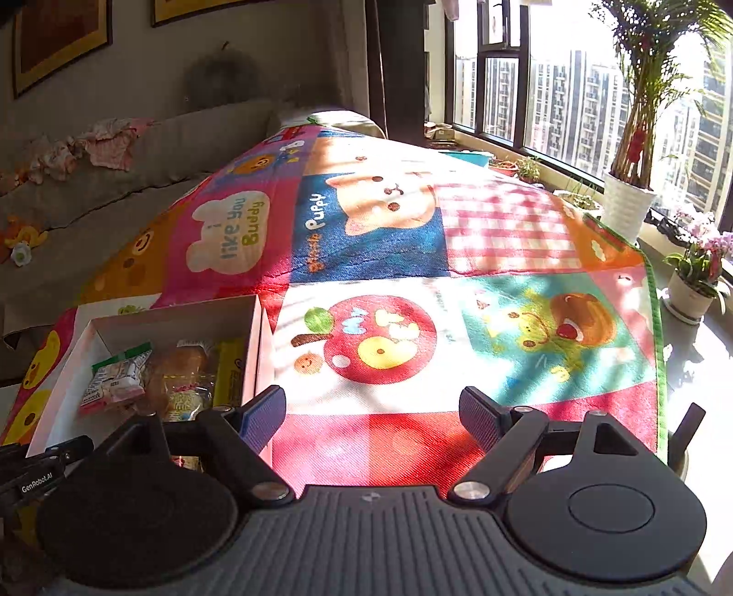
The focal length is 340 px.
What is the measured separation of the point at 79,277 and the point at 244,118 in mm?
884

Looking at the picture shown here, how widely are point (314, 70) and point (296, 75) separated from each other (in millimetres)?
82

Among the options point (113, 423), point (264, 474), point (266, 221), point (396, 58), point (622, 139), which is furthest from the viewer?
point (622, 139)

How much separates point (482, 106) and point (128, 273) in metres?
3.588

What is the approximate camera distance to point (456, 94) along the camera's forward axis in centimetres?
332.3

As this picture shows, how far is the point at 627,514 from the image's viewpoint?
1.60 inches

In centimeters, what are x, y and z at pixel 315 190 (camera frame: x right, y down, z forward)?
(-8.4, -17.5, 47.4)

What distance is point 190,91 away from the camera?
111.7cm

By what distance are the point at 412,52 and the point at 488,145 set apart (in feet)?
6.944

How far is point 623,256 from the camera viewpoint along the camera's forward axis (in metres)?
0.416

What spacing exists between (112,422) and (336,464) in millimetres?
208

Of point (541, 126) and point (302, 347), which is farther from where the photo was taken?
point (541, 126)

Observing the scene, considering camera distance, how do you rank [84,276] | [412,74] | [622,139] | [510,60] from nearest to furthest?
[84,276], [412,74], [622,139], [510,60]

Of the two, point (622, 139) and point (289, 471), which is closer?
point (289, 471)

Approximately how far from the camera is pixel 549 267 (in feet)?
1.376

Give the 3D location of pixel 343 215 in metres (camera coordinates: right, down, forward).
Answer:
(-0.040, -0.129, 0.452)

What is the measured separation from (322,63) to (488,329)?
148.5 centimetres

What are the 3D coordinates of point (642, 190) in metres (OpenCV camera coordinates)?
(1.348, -0.600, 1.240)

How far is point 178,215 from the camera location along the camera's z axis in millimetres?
480

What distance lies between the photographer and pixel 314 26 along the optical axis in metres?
1.132

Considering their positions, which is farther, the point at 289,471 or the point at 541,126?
the point at 541,126

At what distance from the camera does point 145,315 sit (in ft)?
0.909

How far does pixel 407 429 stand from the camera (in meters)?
0.258
